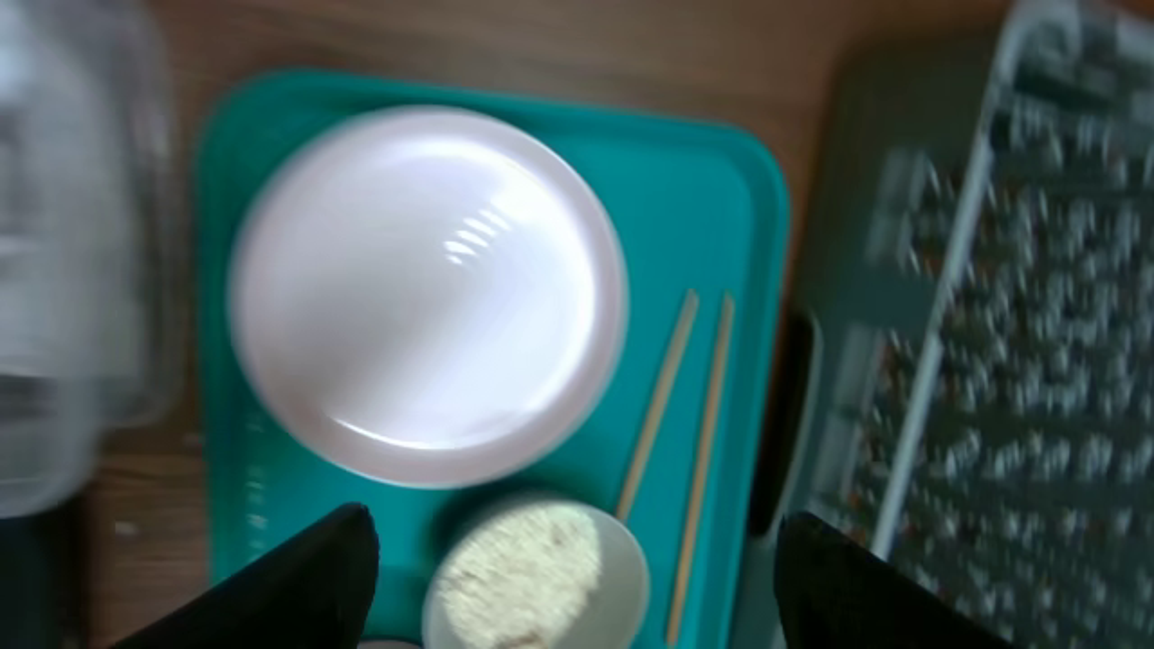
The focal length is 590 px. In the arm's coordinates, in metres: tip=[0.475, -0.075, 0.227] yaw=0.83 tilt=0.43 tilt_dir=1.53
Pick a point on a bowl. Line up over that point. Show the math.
Bowl: at (426, 280)
Spot straight below the gripper: (433, 314)
Error right in the image ≈ -0.003 m
Error up in the image ≈ 0.018 m
Image right, in the arm's axes = (cos(yaw), sin(yaw)) = (cos(0.83), sin(0.83)) = (0.675, 0.738)
Image up, in the arm's axes = (-sin(yaw), cos(yaw)) = (-0.738, 0.675)
Move = error right × image right + error up × image up = -0.003 × (0.675, 0.738) + 0.018 × (-0.738, 0.675) = (-0.015, 0.010) m
New position = tip + move = (0.475, -0.075) + (-0.015, 0.010) = (0.460, -0.065) m
Length of the move = √((-0.015)² + 0.010²) = 0.018 m
Lined up before the move (within 0.02 m)? 0.018 < 0.02, so yes
